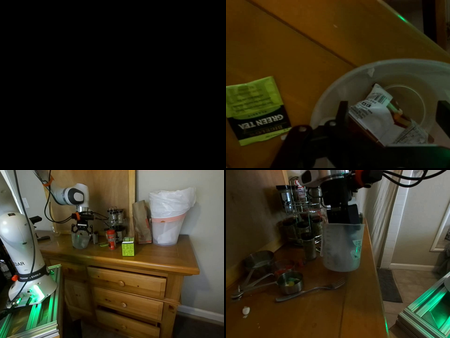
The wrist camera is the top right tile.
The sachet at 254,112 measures 6.8 cm across.
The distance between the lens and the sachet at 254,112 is 20.8 cm.
